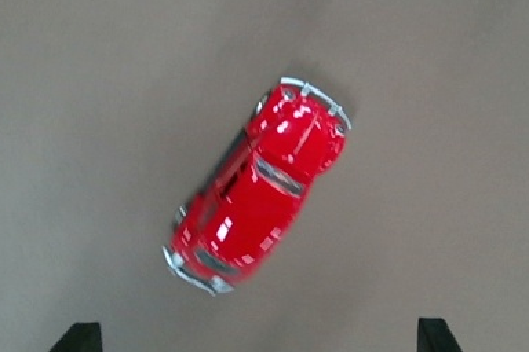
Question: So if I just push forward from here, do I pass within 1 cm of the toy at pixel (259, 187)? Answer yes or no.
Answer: no

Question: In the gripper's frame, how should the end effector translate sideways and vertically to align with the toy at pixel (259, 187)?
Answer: left 6 mm, then up 29 mm

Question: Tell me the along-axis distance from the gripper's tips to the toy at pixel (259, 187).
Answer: 79 mm

